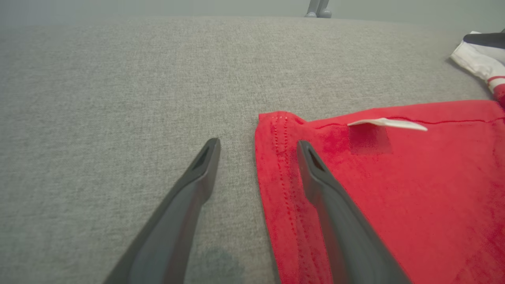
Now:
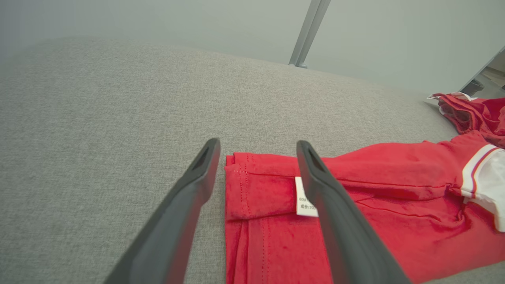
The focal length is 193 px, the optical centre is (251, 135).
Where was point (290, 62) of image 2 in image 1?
[309, 11]
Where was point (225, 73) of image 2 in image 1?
[230, 60]
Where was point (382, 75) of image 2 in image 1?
[427, 11]
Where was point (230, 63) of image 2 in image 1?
[235, 35]
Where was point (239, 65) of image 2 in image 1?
[252, 36]
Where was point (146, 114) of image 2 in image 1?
[80, 212]
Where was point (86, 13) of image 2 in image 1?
out of view
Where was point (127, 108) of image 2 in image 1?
[41, 203]
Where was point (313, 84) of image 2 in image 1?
[381, 50]
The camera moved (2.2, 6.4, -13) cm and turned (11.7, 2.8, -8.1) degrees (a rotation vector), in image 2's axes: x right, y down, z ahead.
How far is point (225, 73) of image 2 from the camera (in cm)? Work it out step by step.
In image 1: (230, 60)
Lens distortion: small
Corrected for the turn = (230, 60) rotated by (-11.7, -2.8, 8.1) degrees = (229, 100)
Shift in y = 100 − 73 = 27 px
Pixels from centre = 100 − 135 = -35 px
Depth = (focal length × move down − pixels from centre × move ahead) ÷ shift = (193 × 6.4 − (-35) × (-13)) ÷ 27 = (1235.2 − 455) ÷ 27 = 780.2 ÷ 27 = 28.9 cm
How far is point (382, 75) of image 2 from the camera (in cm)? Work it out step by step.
In image 1: (427, 11)
Lens distortion: too large to triangulate
Depth ≈ 79.8 cm
